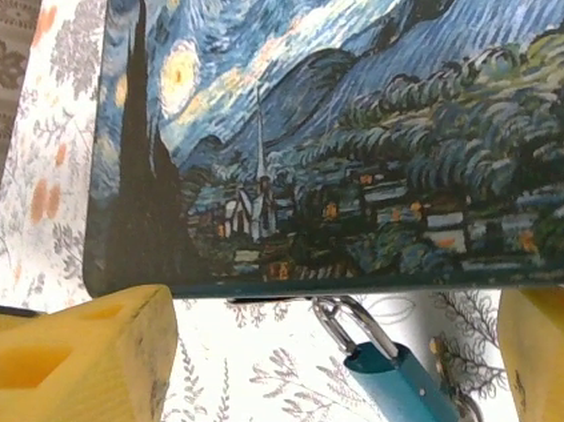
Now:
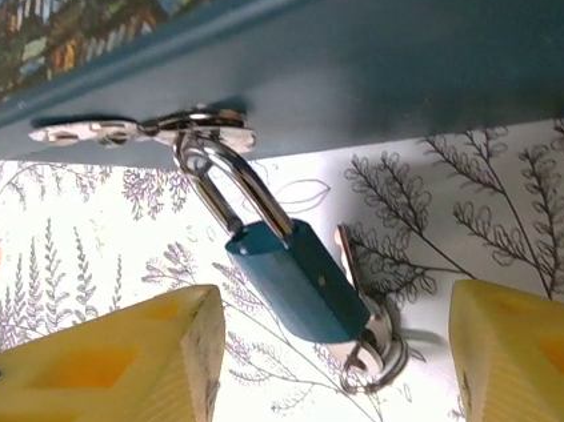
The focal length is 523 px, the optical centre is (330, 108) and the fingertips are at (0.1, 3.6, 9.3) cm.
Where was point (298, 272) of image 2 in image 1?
[406, 387]
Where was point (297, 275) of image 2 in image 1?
[406, 390]
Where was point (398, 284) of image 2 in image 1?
[479, 383]
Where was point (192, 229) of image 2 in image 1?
[294, 337]
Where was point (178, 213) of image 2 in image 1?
[280, 322]
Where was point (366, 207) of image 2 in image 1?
[446, 320]
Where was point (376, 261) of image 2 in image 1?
[460, 364]
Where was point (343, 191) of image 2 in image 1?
[427, 307]
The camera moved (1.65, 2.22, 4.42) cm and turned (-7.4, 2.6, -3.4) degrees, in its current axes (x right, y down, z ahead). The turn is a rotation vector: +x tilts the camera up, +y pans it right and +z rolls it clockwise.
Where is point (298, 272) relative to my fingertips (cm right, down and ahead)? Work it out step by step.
In image 1: (406, 387)
Lens distortion: small
Without the rotation = (406, 387) rotated by (7.4, -2.6, 3.4) degrees = (365, 307)
Parallax in x = 365 - 298 = 67 px
Pixels from centre = 365 - 330 = 35 px
Depth = (focal length * move right - pixels from centre * move ahead) / parallax = (523 * 1.65 - 35 * 4.42) / 67 = (862.95 - 154.7) / 67 = 708.25 / 67 = 10.6 cm
Right of the camera = (x - centre x) * depth / focal length = (298 - 330) * 10.6 / 523 = -0.6 cm
Down from the camera = (y - centre y) * depth / focal length = (272 - 108) * 10.6 / 523 = 3.3 cm
Offset = (right, down, depth) - fingertips = (-0.6, 3.3, 10.6) - (0.1, 3.6, 9.3) = (-0.7, -0.3, 1.3) cm
Between the fingers? maybe
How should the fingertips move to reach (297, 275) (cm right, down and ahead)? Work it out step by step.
In image 1: (406, 390)
Lens distortion: small
Without the rotation = (406, 390) rotated by (7.4, -2.6, 3.4) degrees = (364, 310)
Parallax in x = 364 - 297 = 67 px
Pixels from centre = 364 - 330 = 34 px
Depth = (focal length * move right - pixels from centre * move ahead) / parallax = (523 * 1.65 - 34 * 4.42) / 67 = (862.95 - 150.28) / 67 = 712.67 / 67 = 10.6 cm
Right of the camera = (x - centre x) * depth / focal length = (297 - 330) * 10.6 / 523 = -0.7 cm
Down from the camera = (y - centre y) * depth / focal length = (275 - 108) * 10.6 / 523 = 3.4 cm
Offset = (right, down, depth) - fingertips = (-0.7, 3.4, 10.6) - (0.1, 3.6, 9.3) = (-0.8, -0.2, 1.3) cm
Between the fingers? maybe
